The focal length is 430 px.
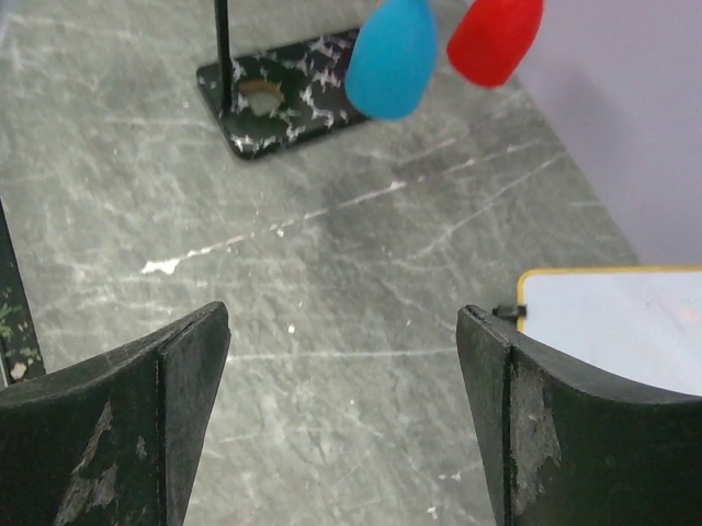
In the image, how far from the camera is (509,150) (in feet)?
2.021

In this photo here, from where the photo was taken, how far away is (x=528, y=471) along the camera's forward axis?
0.092 metres

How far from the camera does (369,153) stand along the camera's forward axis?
22.03 inches

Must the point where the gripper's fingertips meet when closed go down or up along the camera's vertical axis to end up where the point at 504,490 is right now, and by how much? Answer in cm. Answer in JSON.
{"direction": "down", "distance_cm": 4.0}

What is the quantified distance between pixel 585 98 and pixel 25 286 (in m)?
0.707

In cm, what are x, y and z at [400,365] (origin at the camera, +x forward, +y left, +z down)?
(46.7, -4.5, 11.4)

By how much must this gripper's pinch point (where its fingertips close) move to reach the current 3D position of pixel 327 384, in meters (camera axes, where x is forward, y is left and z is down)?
(0.294, 0.030, 0.111)

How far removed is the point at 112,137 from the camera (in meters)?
0.490

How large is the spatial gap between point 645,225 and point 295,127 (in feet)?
1.572

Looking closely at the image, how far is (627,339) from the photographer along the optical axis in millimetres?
441

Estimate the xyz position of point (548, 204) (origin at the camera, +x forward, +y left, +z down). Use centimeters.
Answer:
(59.6, -26.3, -7.7)

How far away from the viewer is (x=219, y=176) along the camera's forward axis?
0.502m

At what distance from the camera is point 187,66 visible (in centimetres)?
54.8

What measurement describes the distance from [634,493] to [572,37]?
26.17 inches

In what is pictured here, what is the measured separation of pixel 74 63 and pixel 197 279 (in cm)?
31.8

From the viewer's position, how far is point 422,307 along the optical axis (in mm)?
498

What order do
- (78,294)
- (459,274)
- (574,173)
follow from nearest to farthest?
(78,294) → (459,274) → (574,173)

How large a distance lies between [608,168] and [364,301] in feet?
1.307

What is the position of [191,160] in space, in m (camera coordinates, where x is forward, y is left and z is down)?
(0.501, 0.196, -0.116)

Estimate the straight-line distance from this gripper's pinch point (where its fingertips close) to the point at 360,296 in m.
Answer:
0.337

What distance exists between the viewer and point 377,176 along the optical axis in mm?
549

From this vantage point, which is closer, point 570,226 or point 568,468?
point 568,468

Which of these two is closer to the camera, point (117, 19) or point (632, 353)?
point (632, 353)

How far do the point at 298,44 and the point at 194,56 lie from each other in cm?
13.7

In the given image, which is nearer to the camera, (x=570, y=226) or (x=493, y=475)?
(x=493, y=475)

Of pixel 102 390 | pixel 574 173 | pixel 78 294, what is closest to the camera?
pixel 102 390

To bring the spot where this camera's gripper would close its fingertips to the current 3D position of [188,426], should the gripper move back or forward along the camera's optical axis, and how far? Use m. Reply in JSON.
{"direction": "back", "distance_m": 0.037}
